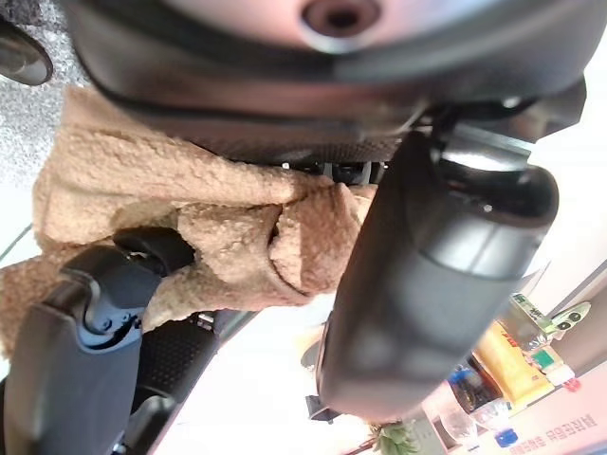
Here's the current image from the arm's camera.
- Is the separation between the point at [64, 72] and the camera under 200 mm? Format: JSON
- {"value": false}
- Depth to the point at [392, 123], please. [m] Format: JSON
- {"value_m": 0.058}
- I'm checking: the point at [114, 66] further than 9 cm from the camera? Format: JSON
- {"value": false}
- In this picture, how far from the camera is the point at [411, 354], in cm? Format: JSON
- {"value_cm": 7.3}
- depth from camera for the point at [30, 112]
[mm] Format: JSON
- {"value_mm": 499}
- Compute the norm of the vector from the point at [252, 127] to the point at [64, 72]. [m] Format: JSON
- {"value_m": 0.648}
